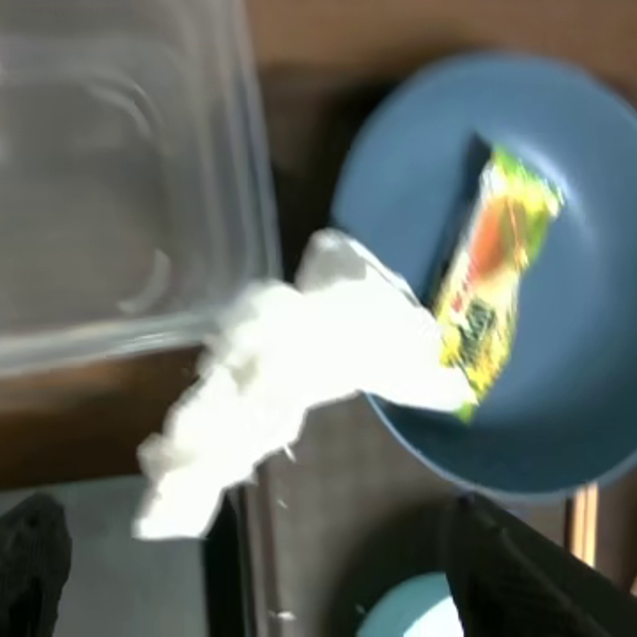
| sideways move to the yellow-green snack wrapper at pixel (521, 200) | Right by 13.7 centimetres |
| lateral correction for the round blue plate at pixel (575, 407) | Right by 16.7 centimetres |
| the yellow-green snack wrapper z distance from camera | 29.0 centimetres |
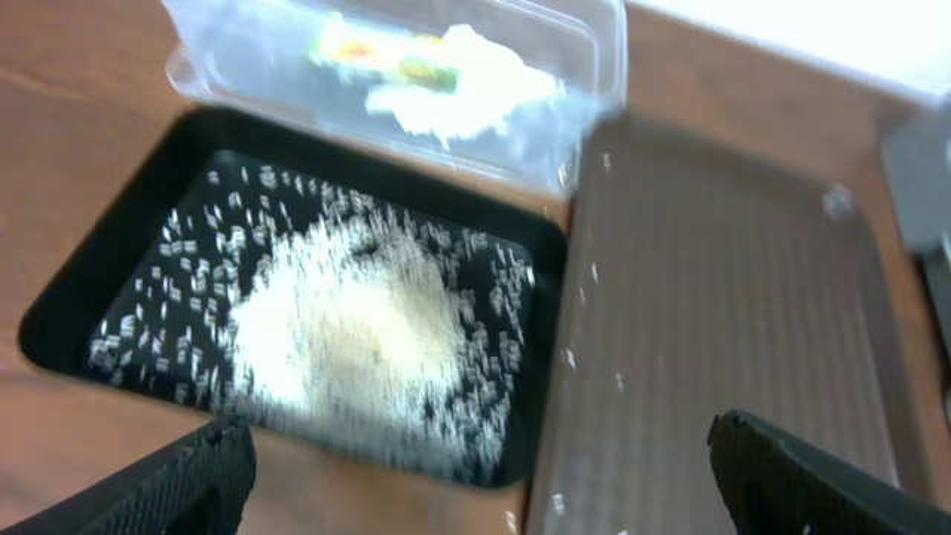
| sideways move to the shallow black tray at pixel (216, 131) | Left by 17.9 centimetres |
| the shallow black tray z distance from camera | 32.7 centimetres |
